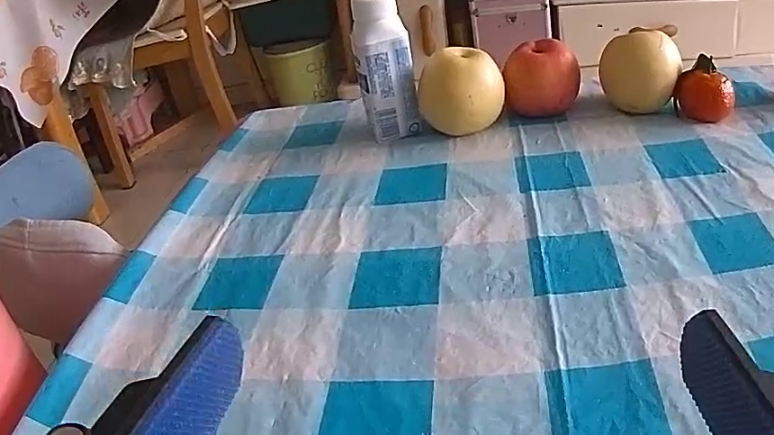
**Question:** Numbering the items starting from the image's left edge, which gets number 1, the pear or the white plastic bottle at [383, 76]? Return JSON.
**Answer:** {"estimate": "the white plastic bottle"}

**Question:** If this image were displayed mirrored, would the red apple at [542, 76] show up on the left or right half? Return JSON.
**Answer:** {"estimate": "left"}

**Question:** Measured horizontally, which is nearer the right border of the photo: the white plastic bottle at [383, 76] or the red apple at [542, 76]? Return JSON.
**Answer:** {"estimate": "the red apple"}

